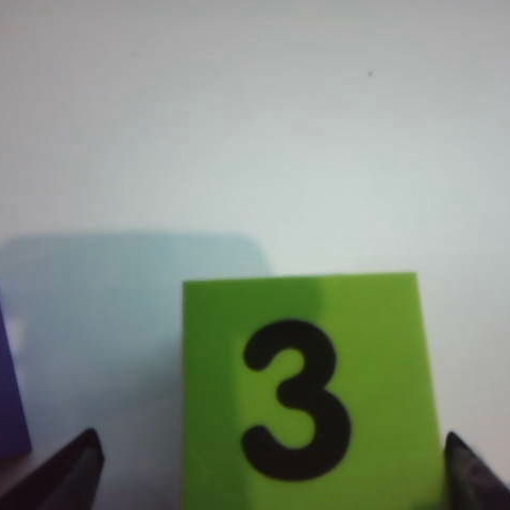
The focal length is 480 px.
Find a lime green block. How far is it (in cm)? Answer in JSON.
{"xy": [327, 345], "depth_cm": 9.4}
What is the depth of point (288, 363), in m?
0.093
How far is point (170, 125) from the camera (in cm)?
16.1
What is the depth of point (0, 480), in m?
0.126
